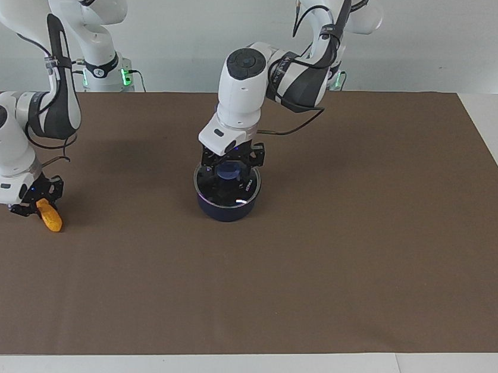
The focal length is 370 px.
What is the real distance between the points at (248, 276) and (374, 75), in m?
1.61
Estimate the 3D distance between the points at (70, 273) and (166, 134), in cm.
48.3
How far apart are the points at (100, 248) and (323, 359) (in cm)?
56.8
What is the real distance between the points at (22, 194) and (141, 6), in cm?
119.0
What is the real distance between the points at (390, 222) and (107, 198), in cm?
75.9
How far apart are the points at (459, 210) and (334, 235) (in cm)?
36.2
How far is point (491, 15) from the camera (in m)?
1.74
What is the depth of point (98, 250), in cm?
91.1
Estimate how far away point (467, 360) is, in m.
0.78
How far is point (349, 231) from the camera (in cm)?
94.6
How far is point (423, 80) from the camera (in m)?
2.06
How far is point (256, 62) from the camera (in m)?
0.63
